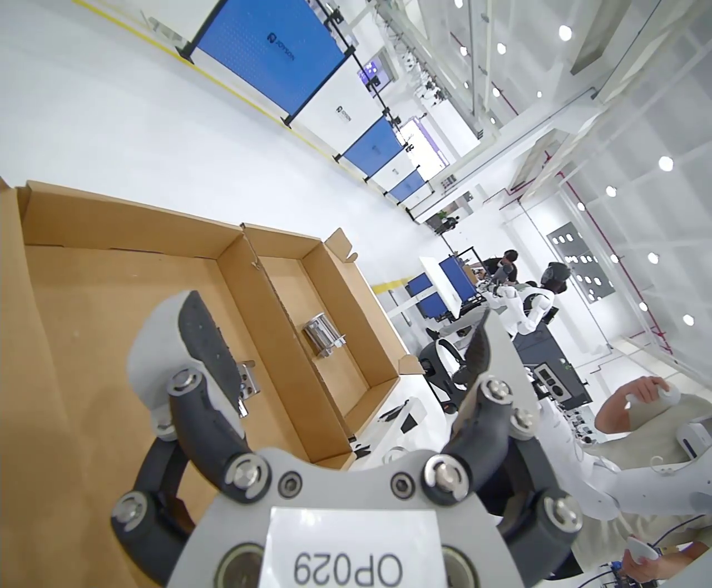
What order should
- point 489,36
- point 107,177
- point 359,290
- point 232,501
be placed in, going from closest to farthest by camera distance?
point 232,501, point 359,290, point 107,177, point 489,36

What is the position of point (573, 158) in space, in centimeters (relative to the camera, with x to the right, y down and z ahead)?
(527.1, -326.9, 578.4)

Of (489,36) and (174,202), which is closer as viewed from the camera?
(174,202)

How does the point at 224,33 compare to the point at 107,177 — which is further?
the point at 224,33

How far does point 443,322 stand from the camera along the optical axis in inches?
146.60

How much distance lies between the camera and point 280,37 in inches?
90.67

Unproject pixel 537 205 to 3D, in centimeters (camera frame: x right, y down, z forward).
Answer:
(471.3, -233.2, 635.2)

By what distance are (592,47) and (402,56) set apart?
3255 millimetres

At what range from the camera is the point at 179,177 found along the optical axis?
1.379m

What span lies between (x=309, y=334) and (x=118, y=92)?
1847mm

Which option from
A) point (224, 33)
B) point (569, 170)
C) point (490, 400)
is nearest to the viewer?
point (490, 400)

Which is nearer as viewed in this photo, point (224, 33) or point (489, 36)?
point (224, 33)

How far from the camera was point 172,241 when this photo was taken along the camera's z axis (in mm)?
302

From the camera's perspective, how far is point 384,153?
173.61 inches

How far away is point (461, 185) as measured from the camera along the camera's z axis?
5.678m

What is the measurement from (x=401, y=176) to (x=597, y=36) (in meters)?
3.355

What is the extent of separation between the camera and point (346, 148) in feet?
13.099

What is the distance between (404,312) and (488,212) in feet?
16.652

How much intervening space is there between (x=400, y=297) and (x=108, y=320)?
10.191 feet

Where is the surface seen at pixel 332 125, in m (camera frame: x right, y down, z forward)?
(-0.176, -2.343, 3.517)

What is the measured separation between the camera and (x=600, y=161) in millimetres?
5060

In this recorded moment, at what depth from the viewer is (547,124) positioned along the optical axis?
15.207ft

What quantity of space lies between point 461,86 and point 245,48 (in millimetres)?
4984
